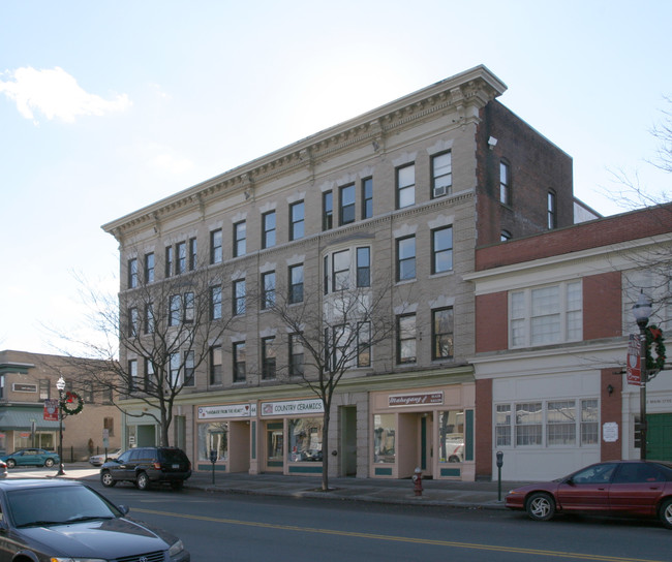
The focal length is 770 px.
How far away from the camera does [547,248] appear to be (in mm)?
24938

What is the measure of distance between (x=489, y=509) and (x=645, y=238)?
912 cm

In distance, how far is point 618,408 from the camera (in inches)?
891

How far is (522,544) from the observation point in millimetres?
12711

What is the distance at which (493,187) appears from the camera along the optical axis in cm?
2794

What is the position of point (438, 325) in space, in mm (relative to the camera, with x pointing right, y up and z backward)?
(3745, -1637, -27859)

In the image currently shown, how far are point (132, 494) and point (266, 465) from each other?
9978 millimetres

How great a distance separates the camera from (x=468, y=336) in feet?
87.2

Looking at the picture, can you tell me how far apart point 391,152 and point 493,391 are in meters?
10.2

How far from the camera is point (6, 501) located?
8.80 m

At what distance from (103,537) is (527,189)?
25197 millimetres

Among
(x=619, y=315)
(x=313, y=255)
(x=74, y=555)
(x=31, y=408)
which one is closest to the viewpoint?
(x=74, y=555)

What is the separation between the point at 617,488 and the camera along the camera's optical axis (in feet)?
51.0

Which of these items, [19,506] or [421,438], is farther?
[421,438]

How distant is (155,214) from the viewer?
41000mm

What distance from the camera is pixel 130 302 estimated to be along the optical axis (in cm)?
4128

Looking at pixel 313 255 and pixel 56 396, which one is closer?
pixel 313 255

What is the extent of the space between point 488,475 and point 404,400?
172 inches

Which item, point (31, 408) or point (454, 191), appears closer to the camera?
point (454, 191)

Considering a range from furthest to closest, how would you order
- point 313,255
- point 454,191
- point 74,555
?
point 313,255, point 454,191, point 74,555

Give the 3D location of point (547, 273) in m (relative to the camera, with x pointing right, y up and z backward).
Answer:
(6.84, 0.25, -24.75)

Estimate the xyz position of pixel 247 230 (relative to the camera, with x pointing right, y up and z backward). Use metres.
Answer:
(-4.15, 2.36, -35.97)

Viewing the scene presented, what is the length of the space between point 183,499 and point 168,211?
20389mm
